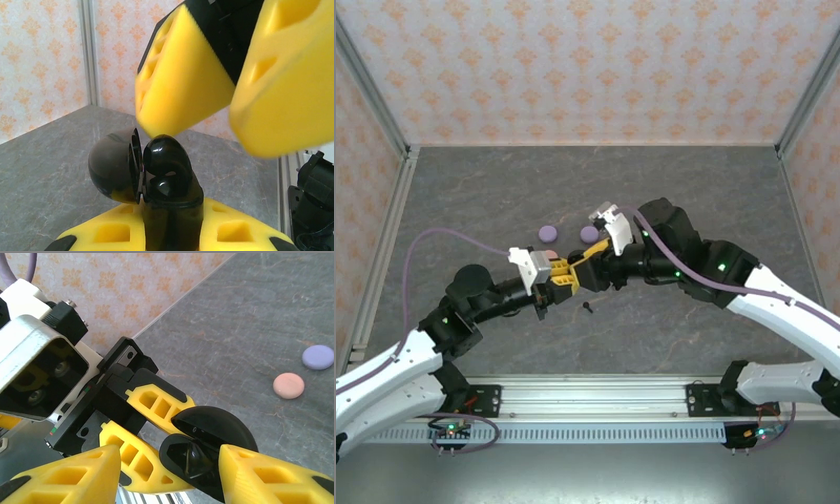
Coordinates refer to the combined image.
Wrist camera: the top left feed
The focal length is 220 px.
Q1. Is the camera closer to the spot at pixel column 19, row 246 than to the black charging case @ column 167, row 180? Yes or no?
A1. no

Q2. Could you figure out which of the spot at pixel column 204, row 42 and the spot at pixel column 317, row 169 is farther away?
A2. the spot at pixel column 317, row 169

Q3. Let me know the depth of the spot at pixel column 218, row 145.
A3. 0.671 meters

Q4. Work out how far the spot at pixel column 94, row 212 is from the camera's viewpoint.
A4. 0.417 meters

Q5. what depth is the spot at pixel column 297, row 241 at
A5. 0.381 meters

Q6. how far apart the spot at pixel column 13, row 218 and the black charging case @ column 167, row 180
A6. 0.452 meters

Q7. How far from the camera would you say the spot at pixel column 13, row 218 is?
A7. 0.394 meters

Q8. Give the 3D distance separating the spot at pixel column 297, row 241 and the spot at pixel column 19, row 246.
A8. 0.466 meters

